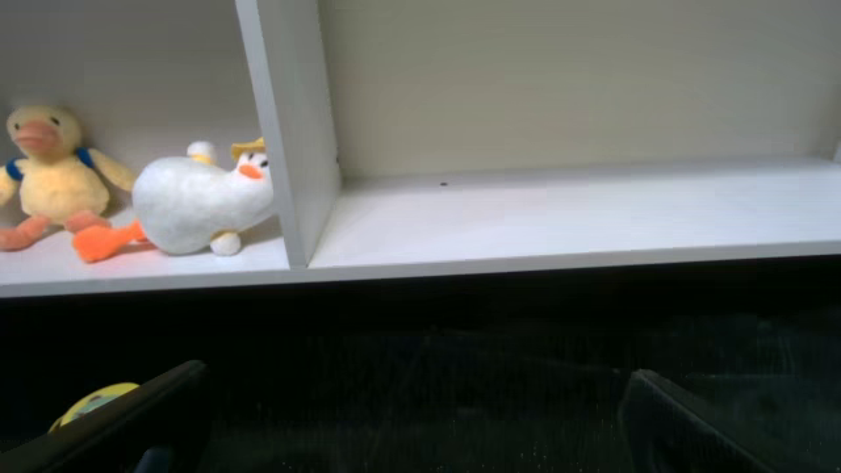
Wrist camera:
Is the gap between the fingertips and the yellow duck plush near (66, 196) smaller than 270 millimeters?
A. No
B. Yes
A
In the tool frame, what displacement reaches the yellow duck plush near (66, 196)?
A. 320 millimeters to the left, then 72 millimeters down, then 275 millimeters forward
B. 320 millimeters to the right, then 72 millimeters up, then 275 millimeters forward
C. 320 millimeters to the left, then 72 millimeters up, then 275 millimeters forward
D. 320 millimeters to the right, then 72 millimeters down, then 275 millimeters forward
A
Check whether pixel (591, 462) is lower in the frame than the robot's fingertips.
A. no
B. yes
B
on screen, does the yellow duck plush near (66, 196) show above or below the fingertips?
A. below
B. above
B
